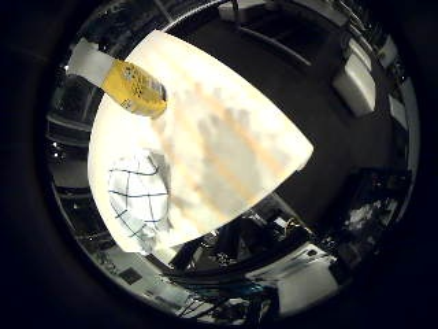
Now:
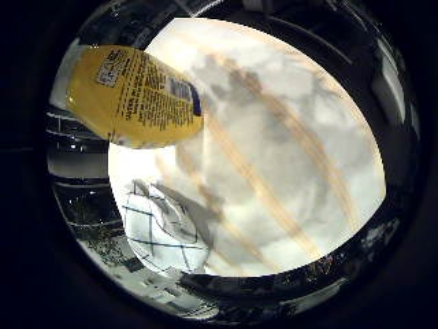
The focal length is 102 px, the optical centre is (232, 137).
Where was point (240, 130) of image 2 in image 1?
[184, 106]
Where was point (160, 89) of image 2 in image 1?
[147, 86]
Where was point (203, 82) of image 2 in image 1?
[169, 84]
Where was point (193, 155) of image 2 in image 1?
[161, 124]
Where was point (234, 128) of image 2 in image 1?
[182, 105]
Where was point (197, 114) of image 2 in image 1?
[164, 100]
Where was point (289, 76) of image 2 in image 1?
[210, 76]
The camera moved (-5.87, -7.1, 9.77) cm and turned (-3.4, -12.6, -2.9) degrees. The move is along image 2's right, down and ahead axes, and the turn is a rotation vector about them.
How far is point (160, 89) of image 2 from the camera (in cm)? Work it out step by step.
Match in image 1: (147, 86)
Lens distortion: too large to triangulate
Depth ≈ 7.0 cm
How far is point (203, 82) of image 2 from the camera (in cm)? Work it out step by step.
Match in image 1: (169, 84)
Lens distortion: too large to triangulate
Depth ≈ 13.4 cm
